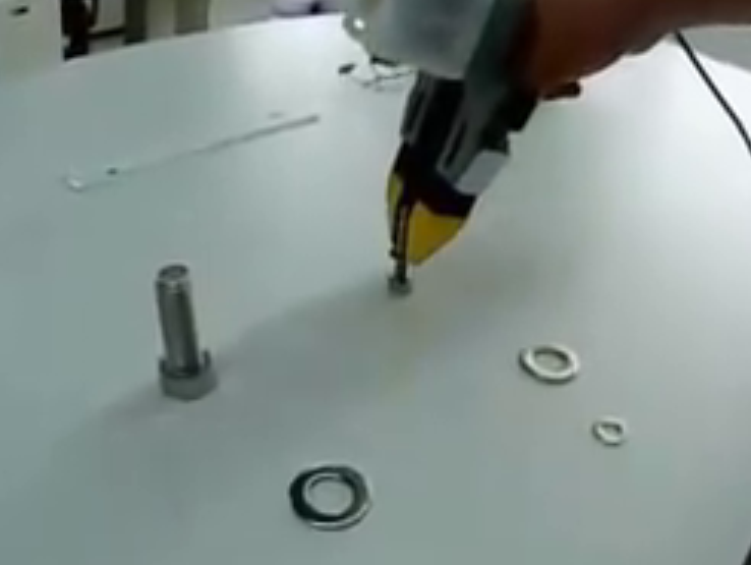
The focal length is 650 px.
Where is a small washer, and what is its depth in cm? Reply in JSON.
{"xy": [340, 474], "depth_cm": 29.1}
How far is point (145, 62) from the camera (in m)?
0.923
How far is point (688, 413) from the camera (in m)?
0.353
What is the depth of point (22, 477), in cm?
26.2
